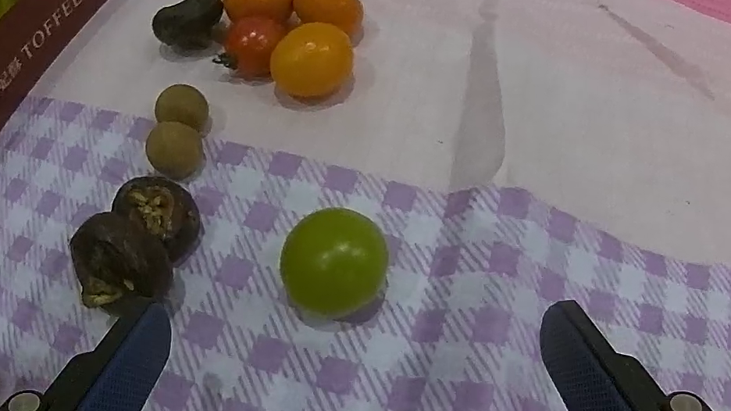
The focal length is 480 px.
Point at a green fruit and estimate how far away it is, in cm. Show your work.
Location: (333, 264)
Edges: (321, 314), (347, 209)
Apparent size = sqrt((347 - 321)^2 + (314 - 209)^2) = 108 px
True size ≈ 3.6 cm
Distance from the camera = focal length * true size / apparent size = 480 * 3.6 / 108 = 16.0 cm
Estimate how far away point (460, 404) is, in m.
0.144
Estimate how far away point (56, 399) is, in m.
0.065
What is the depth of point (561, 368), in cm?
9.4
